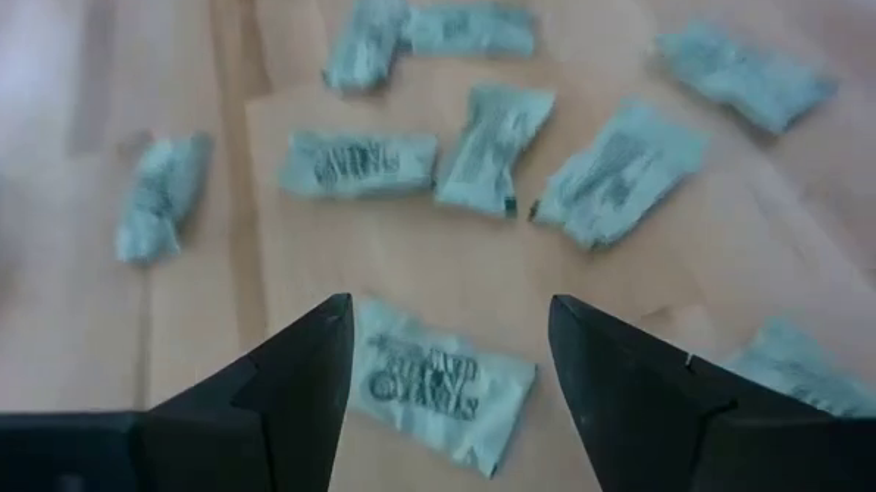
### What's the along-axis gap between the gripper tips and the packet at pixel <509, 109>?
9.0 cm

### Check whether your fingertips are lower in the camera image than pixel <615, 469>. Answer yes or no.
no

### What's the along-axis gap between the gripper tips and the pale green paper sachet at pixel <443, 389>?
1.7 cm

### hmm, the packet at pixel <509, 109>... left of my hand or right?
right

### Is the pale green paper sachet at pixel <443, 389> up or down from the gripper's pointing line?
down

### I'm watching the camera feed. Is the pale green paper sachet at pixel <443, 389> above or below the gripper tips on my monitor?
below

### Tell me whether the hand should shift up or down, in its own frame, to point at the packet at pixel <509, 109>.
up

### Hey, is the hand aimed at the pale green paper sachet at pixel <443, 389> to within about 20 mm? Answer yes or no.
no

